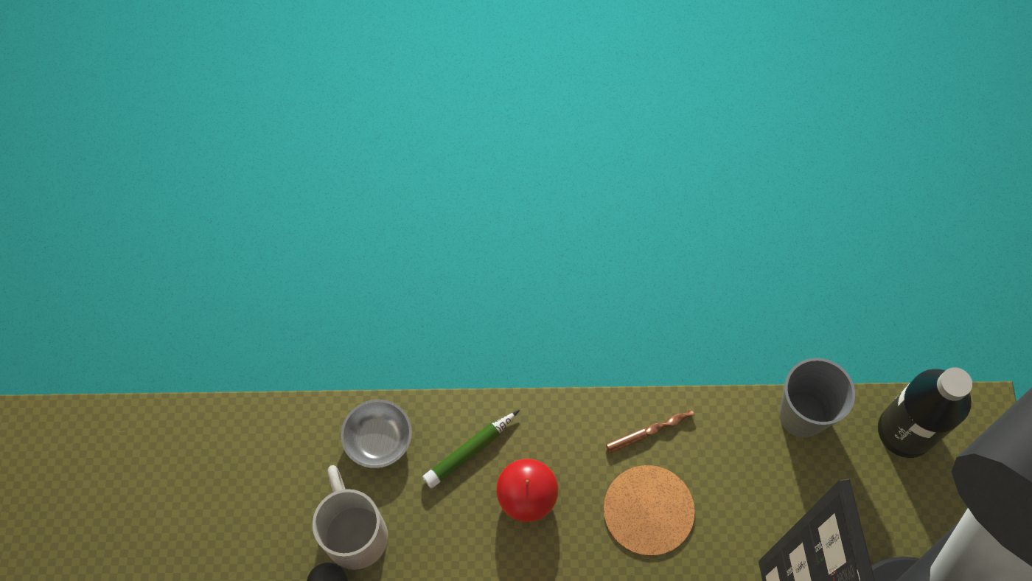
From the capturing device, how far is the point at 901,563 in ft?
3.914

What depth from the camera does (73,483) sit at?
1271 mm

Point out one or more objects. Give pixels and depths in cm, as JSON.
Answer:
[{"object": "coaster", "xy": [649, 510], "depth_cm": 124.8}, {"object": "mug", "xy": [349, 526], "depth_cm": 124.5}]

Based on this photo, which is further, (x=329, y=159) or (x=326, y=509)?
(x=329, y=159)

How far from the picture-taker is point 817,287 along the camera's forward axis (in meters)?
2.093

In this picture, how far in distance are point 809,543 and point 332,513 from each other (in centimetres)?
51.5

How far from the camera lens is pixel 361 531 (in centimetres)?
124.2

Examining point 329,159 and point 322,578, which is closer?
point 322,578

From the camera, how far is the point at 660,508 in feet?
4.099

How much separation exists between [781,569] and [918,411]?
0.235 metres

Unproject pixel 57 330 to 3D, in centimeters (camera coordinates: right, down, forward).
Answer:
(-82.0, 7.2, 207.5)

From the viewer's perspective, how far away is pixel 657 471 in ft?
4.151

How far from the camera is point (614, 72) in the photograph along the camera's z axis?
2279 mm

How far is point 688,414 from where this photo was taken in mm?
1284

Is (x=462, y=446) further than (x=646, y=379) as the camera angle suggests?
No

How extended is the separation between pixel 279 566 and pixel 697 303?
106.2cm

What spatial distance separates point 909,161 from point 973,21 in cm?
36.0

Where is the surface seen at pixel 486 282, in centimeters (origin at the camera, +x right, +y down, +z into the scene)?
(-5.4, -1.4, 210.3)
